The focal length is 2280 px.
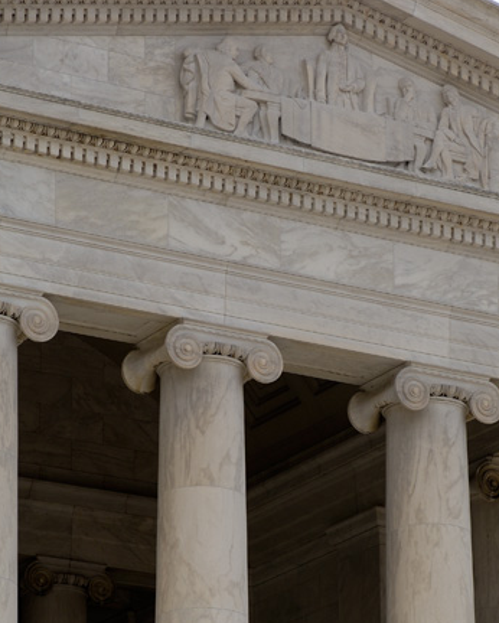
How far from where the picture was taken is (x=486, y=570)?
50.1 meters

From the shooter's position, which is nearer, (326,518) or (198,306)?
(198,306)

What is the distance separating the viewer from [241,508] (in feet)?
135

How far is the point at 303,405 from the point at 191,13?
14.8 m

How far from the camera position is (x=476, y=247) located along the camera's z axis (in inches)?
1773

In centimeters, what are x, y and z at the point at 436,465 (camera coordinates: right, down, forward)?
(354, 291, 4316)

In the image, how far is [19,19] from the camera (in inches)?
1626

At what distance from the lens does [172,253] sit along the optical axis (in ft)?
137

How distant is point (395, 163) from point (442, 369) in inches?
163

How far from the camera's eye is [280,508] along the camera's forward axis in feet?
182

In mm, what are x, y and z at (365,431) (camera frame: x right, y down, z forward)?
(2257, 2342, 44276)

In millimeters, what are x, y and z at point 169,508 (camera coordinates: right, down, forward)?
(-1435, 3531, 40912)

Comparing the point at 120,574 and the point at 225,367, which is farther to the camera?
the point at 120,574

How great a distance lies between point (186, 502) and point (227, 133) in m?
6.95

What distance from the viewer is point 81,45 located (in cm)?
4210

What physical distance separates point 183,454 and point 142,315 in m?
2.64

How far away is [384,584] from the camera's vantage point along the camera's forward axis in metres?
52.2

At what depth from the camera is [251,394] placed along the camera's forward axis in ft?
186

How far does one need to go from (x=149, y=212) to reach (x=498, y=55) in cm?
861

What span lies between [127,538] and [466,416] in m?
13.6

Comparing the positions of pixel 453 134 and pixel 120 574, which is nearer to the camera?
pixel 453 134
